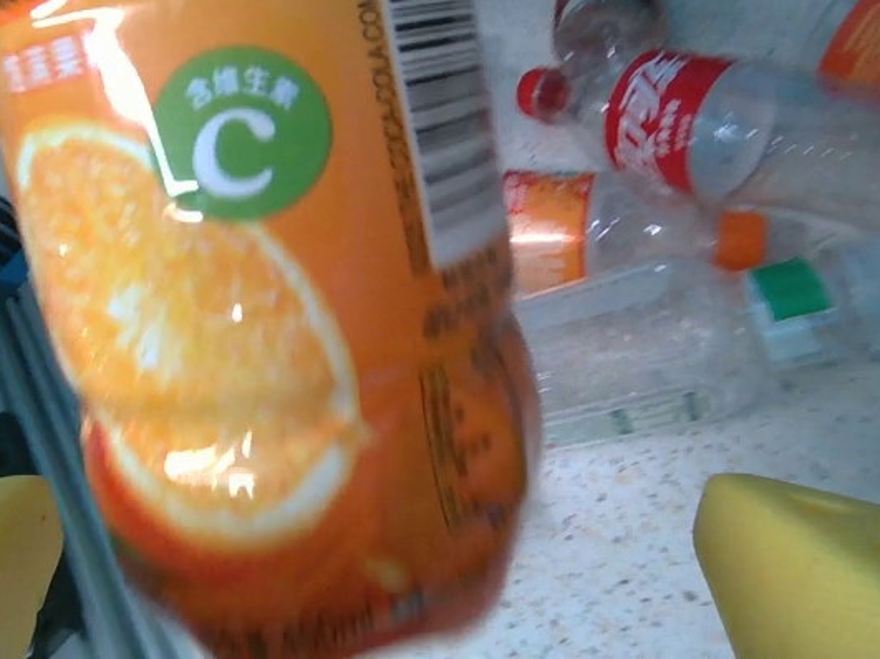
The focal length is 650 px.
Compared with the jaws, the orange-labelled bottle @ (x=562, y=232) is further to the right in the image.
With the red-labelled cola bottle @ (x=695, y=113) and the green-labelled bottle @ (x=794, y=293) compared, the object at the smaller distance from the fingertips is the green-labelled bottle.
In image terms, the vertical direction the orange-labelled bottle @ (x=562, y=232) must move to reach the red-labelled cola bottle @ (x=695, y=113) is up.
